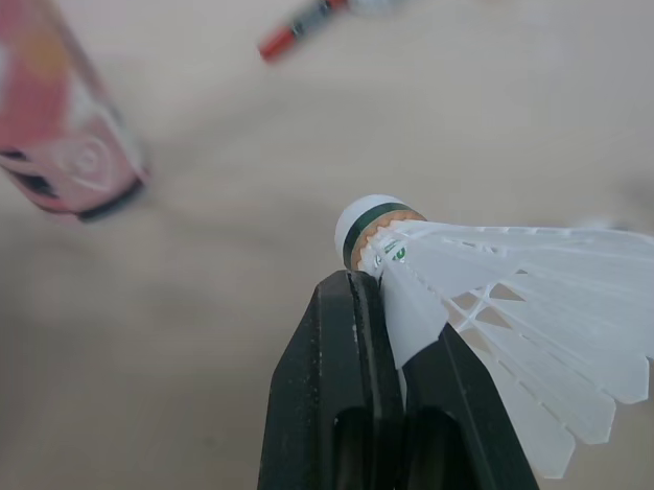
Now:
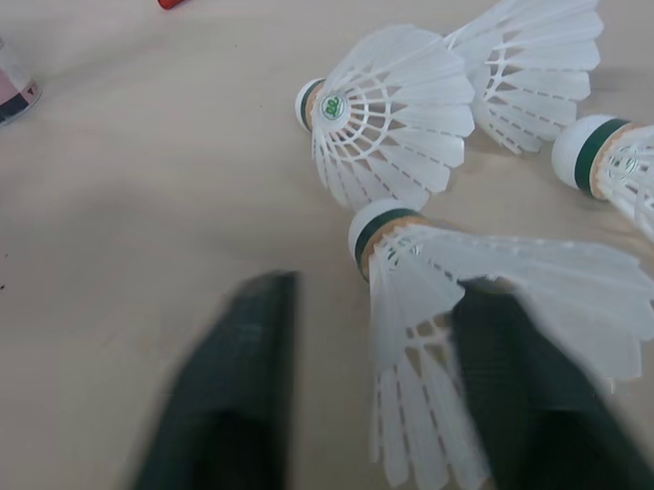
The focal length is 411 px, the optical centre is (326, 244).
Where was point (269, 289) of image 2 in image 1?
on the gripper
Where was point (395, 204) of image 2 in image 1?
moved
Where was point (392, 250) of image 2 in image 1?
moved
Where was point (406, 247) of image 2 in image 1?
moved
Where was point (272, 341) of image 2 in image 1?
on the gripper
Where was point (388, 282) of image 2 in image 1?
moved
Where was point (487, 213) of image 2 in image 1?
out of view
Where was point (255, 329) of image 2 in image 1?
on the gripper
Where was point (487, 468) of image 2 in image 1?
on the gripper
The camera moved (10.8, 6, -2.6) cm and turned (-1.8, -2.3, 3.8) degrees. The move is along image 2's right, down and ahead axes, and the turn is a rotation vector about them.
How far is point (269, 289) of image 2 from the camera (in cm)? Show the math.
Match in image 1: it moves with the camera, so can't triangulate
Depth ≈ 7.6 cm
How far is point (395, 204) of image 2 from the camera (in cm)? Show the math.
Match in image 1: it moved, so can't triangulate
Depth ≈ 13.4 cm
